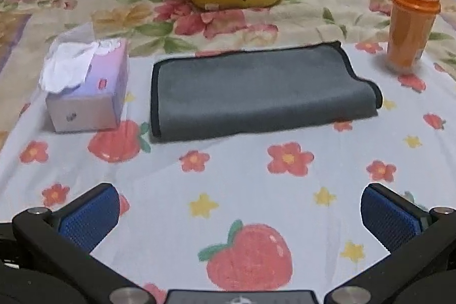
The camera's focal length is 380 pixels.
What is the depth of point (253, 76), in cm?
54.3
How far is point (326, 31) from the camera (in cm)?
73.1
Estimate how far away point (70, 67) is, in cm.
45.2
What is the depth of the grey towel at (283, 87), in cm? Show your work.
Real span ≈ 29.5 cm
Edges: (151, 102), (363, 79)
Apparent span = √((363 − 151)² + (102 − 79)²) = 213 px
Depth = focal length × real span / apparent span = 380 × 29.5 / 213 = 52.6 cm
